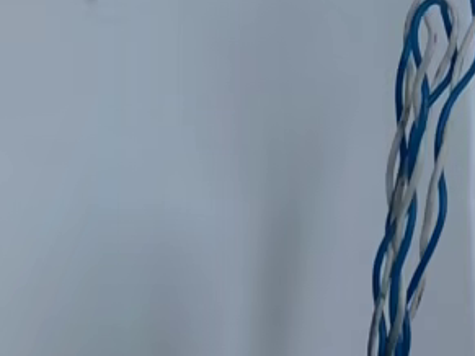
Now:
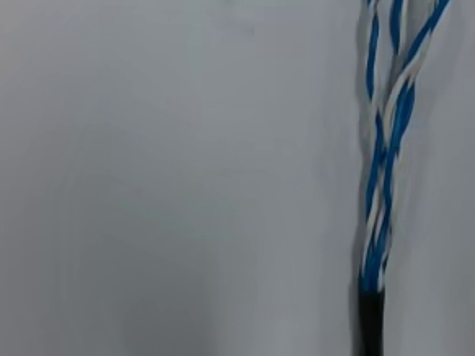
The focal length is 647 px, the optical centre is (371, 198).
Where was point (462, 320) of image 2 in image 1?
[284, 201]
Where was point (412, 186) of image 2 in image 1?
[234, 108]
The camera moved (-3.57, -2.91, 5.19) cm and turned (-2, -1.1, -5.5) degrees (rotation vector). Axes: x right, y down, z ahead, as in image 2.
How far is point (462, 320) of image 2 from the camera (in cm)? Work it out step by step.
Same point in image 1: (284, 201)
Lens distortion: small
With the camera's turn undone = (284, 201) rotated by (2, 1.1, 5.5) degrees = (298, 171)
Disparity in x = 298 − 462 = -164 px
Pixels from centre = 298 − 371 = -73 px
Depth = (focal length × move right − pixels from centre × move ahead) ÷ disparity = (647 × (-3.57) − (-73) × 5.19) ÷ (-164) = (-2309.79 − (-378.87)) ÷ (-164) = -1930.92 ÷ (-164) = 11.8 cm
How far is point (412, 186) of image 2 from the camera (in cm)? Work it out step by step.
Same point in image 1: (234, 108)
Lens distortion: small
With the camera's turn undone = (234, 108) rotated by (2, 1.1, 5.5) degrees = (256, 73)
Disparity in x = 256 − 412 = -156 px
Pixels from centre = 256 − 371 = -115 px
Depth = (focal length × move right − pixels from centre × move ahead) ÷ disparity = (647 × (-3.57) − (-115) × 5.19) ÷ (-156) = (-2309.79 − (-596.85)) ÷ (-156) = -1712.94 ÷ (-156) = 11.0 cm
